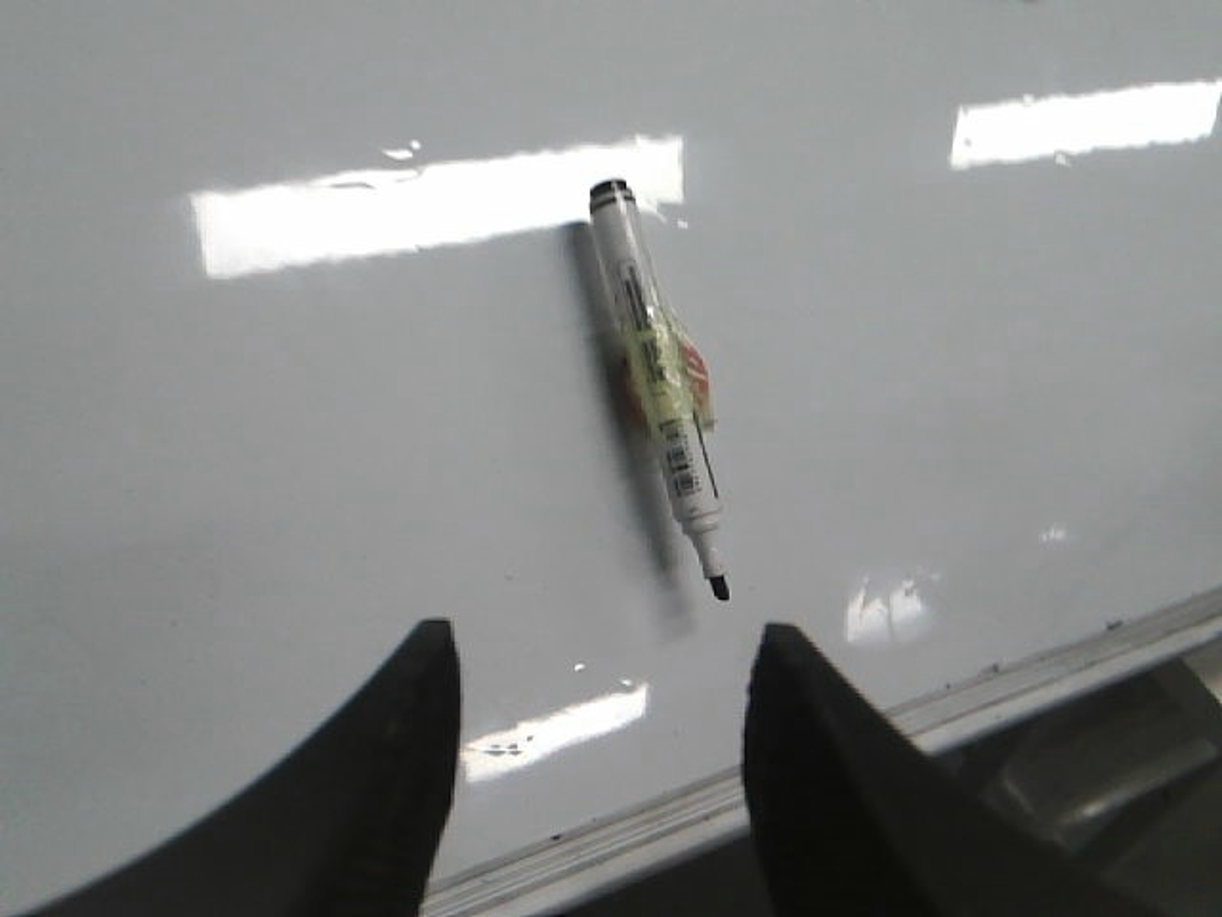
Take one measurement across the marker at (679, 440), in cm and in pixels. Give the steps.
Physical span ≈ 14.0 cm
Edges: (609, 182), (722, 599)
Span in pixels = sqrt((722 - 609)^2 + (599 - 182)^2) = 432 px
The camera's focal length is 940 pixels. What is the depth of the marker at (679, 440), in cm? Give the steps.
Distance from the camera = focal length * physical span / span in pixels = 940 * 14.0 / 432 = 30.5 cm
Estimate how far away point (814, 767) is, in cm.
8.8
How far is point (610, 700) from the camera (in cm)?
28.8
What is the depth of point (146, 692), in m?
0.243
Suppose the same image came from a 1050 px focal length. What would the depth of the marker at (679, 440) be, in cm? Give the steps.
Distance from the camera = focal length * physical span / span in pixels = 1050 * 14.0 / 432 = 34.0 cm
